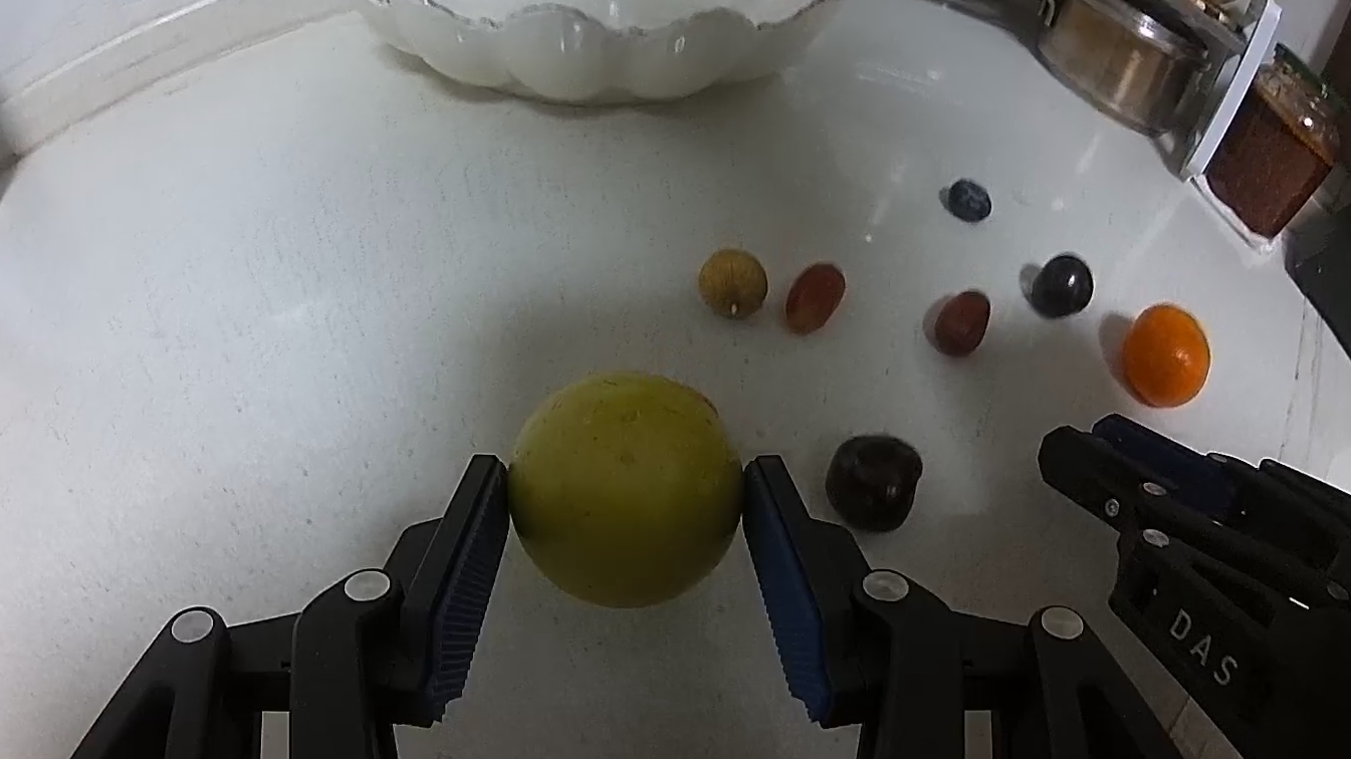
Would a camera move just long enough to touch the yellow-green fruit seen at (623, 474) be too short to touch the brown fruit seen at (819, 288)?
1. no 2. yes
2
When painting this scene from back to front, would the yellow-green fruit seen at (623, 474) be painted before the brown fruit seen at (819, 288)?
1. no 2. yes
1
